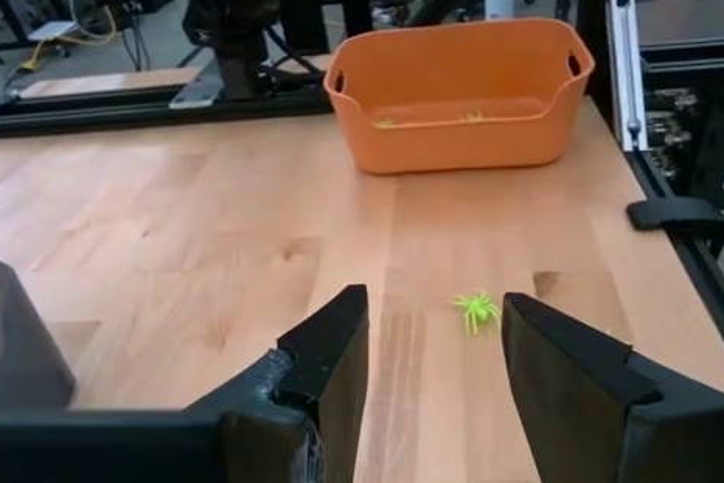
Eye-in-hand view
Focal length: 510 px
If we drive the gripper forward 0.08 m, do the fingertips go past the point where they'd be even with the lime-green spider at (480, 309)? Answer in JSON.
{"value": false}

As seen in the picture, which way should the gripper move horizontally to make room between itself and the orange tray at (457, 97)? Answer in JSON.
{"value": "left"}

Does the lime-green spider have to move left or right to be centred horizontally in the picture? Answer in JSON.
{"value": "left"}

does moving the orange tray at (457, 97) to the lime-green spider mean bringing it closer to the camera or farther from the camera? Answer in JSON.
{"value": "closer"}

